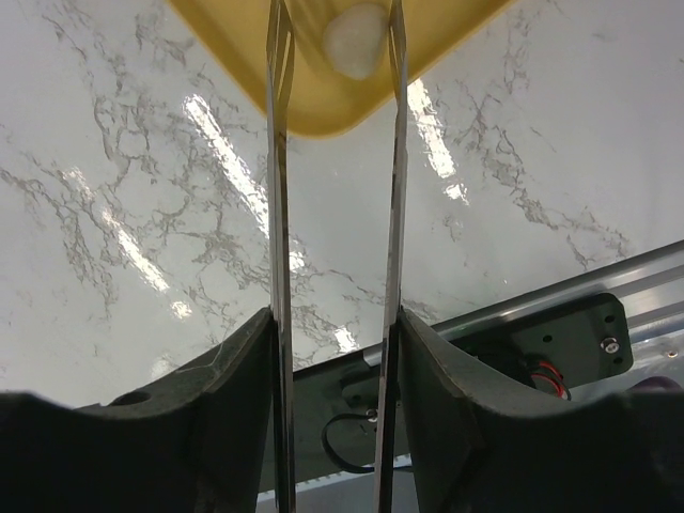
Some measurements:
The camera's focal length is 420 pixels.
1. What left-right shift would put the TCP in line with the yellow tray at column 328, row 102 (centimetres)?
0.3 cm left
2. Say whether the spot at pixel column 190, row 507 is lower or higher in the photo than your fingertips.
lower
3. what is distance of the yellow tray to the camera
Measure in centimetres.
21.4 cm
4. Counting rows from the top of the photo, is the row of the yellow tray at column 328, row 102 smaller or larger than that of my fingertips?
smaller
